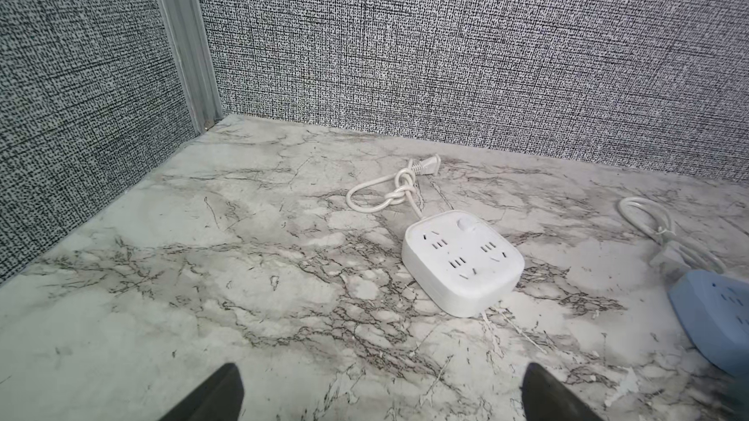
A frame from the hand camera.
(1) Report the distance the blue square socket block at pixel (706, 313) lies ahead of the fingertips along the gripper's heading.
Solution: Roughly 12.2 cm
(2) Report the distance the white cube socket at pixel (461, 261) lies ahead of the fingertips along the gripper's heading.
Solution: Roughly 15.6 cm
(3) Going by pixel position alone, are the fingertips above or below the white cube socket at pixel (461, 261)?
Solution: Below
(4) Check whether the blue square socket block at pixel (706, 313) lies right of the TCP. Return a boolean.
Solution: True
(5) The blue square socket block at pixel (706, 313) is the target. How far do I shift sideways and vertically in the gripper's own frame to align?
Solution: Right 28.7 cm, down 9.4 cm
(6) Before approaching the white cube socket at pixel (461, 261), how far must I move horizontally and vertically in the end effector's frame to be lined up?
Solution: Right 7.9 cm, down 6.6 cm
